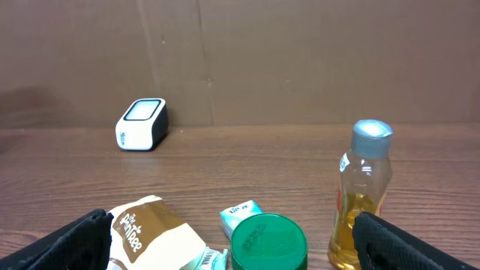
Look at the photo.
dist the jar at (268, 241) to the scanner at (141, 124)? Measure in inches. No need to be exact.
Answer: 17 inches
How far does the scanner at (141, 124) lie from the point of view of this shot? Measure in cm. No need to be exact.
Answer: 53 centimeters
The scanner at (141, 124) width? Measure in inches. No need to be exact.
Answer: 5 inches
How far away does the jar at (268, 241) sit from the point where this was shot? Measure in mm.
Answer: 208 millimeters
